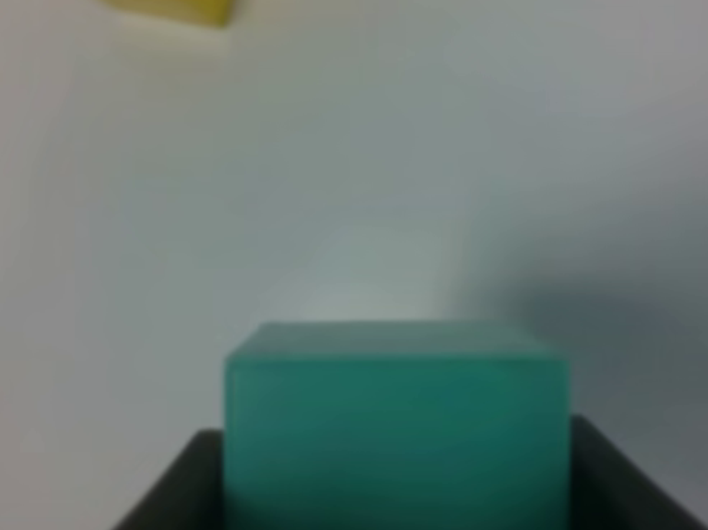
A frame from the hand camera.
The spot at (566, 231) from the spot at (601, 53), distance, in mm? Approximately 51 mm.
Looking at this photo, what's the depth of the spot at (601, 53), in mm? Approximately 244 mm.
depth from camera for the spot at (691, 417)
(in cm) Approximately 23.6 cm.
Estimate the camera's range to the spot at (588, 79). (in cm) Approximately 24.5 cm.
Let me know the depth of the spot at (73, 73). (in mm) Approximately 293 mm.
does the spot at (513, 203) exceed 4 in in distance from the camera Yes.
